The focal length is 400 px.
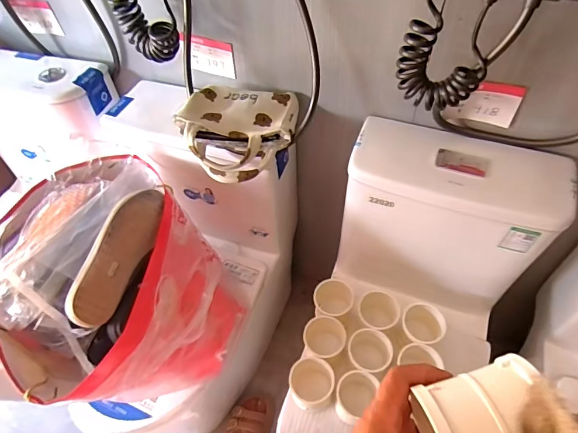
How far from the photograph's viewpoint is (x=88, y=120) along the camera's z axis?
973 mm

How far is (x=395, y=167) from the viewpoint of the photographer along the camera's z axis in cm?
74.9

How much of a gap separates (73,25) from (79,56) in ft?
0.311

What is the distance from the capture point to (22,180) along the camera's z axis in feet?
3.874

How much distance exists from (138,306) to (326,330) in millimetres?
372

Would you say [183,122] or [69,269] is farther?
[183,122]

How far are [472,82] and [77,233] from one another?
0.654m

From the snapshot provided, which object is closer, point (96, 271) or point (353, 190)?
point (96, 271)

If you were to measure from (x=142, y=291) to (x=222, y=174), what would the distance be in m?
0.244

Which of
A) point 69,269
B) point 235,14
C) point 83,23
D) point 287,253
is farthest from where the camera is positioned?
point 287,253

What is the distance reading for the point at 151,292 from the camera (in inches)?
26.08

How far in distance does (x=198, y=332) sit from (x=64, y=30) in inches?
30.93

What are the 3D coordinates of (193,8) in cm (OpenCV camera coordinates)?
(-18.4, -40.3, 77.9)

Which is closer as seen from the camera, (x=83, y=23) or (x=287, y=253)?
(x=83, y=23)

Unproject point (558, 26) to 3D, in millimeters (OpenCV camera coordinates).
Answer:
(398, -281, 595)

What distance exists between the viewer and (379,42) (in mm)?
700

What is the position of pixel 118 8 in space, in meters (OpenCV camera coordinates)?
(-0.315, -0.384, 0.743)

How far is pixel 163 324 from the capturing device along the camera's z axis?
67.1cm

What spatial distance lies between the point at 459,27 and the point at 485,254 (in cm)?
45.5

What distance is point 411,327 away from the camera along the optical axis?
2.943 feet

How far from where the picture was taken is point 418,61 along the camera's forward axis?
1.984ft

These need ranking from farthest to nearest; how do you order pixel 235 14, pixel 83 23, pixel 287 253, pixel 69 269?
pixel 287 253
pixel 83 23
pixel 235 14
pixel 69 269

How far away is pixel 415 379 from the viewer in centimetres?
30.6
